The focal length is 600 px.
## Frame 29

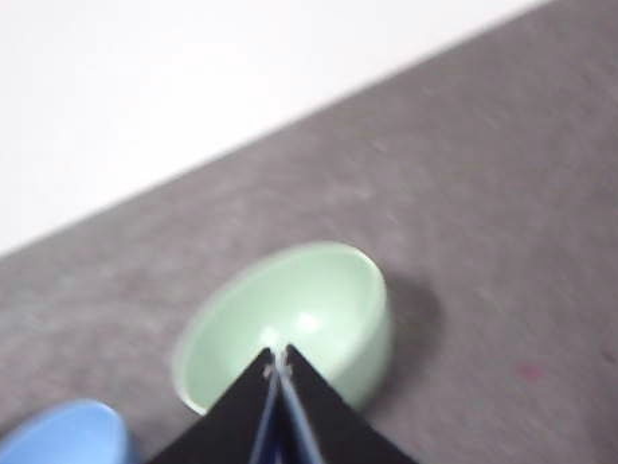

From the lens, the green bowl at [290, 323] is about 41.7 centimeters away.
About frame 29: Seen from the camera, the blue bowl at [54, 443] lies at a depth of 39.1 centimeters.
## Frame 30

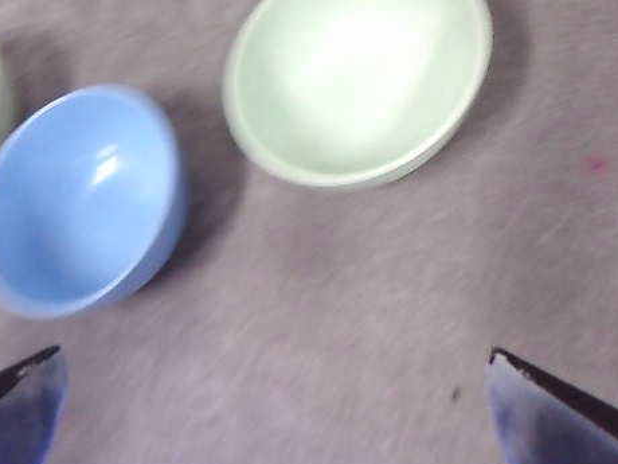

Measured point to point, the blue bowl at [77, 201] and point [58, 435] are 15.1 centimeters apart.
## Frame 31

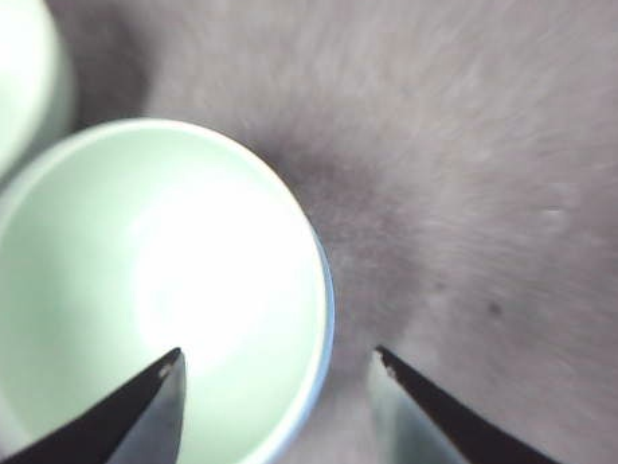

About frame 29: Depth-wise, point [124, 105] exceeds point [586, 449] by 56.0 centimeters.
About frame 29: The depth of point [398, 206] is 50.8 centimeters.
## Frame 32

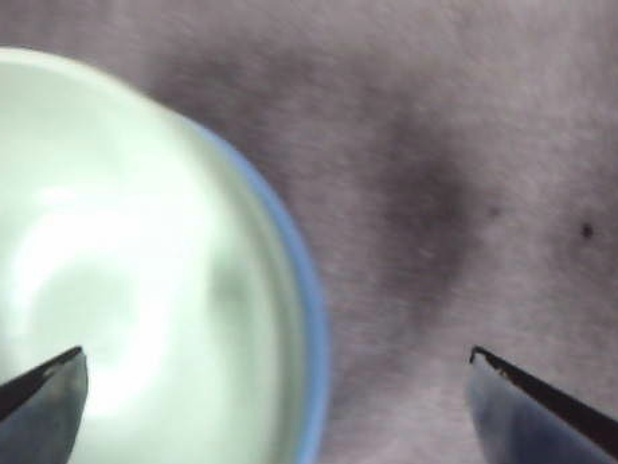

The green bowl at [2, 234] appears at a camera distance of 18.2 centimeters.
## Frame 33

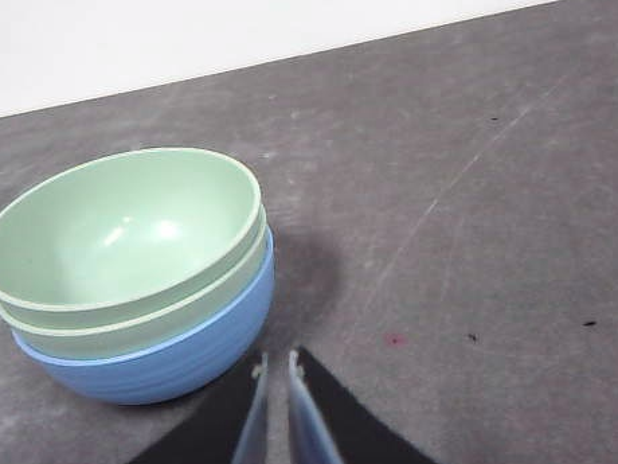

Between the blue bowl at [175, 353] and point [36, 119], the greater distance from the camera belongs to point [36, 119].
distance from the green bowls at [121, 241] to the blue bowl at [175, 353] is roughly 13.7 centimeters
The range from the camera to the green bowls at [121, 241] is 37.2 centimeters.
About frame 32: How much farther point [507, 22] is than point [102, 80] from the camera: 4.0 centimeters.
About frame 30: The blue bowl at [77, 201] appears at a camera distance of 40.4 centimeters.
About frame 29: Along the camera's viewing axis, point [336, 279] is 39.5 centimeters out.
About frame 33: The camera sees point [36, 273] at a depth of 31.9 centimeters.
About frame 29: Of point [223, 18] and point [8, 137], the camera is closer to point [223, 18].
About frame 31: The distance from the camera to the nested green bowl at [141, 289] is 26.6 centimeters.
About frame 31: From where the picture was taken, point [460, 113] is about 28.1 centimeters away.
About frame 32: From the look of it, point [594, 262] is 16.7 centimeters from the camera.
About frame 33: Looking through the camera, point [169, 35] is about 75.2 centimeters away.
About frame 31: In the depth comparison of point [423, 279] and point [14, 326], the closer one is point [14, 326].
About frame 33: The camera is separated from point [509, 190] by 40.3 centimeters.
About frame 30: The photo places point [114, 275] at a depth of 37.7 centimeters.
